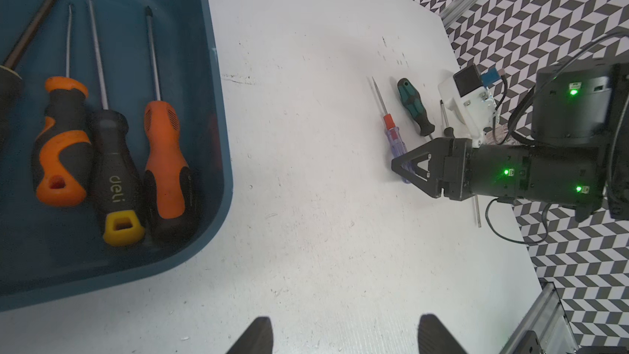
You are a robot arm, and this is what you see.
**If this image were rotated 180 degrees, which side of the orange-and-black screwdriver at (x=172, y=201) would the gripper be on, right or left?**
Left.

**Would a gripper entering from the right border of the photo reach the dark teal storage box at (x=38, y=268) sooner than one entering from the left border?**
No.

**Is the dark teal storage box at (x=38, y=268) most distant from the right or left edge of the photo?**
Right.

